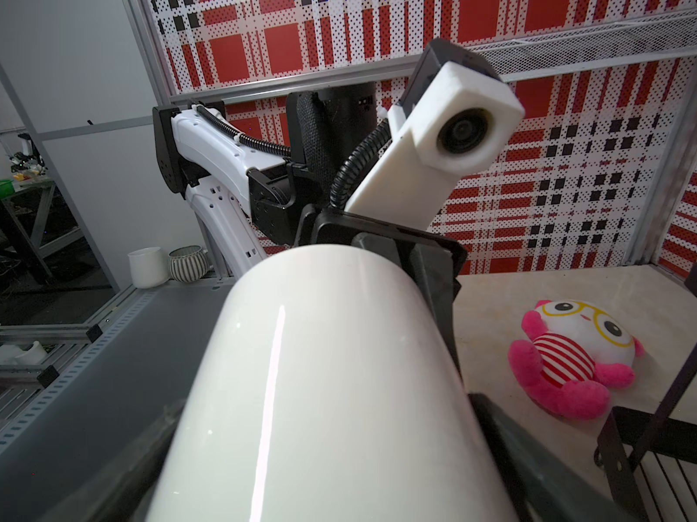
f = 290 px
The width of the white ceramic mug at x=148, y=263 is 3.8 inches.
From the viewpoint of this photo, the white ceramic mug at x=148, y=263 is 31.4 inches away.
